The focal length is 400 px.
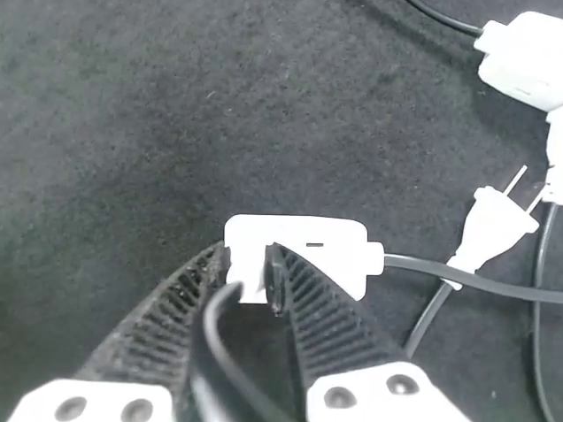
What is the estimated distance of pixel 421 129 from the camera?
16.2 centimetres

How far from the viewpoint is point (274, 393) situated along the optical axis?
15.1cm

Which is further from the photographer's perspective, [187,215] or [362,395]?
[187,215]

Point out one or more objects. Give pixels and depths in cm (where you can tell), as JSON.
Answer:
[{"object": "loose two-prong plug", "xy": [495, 224], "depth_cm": 15.0}, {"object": "white socket block", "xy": [309, 253]}]

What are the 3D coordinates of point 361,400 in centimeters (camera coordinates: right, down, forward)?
(1.5, 3.5, 7.4)

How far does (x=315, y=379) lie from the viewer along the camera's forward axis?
81mm

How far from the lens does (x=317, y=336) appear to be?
0.302ft

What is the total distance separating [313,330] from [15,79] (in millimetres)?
146

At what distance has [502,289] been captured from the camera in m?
0.16

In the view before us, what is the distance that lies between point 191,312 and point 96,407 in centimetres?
3.2

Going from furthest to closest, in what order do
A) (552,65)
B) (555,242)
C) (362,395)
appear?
1. (555,242)
2. (552,65)
3. (362,395)

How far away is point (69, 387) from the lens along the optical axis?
2.95 inches

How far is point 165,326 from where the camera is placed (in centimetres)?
9.4

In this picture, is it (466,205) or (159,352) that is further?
(466,205)

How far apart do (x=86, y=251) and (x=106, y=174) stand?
0.097 ft

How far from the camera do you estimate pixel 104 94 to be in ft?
0.51

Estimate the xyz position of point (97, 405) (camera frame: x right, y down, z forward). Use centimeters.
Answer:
(-3.2, 3.4, 7.1)

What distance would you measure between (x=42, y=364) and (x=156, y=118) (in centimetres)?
10.0
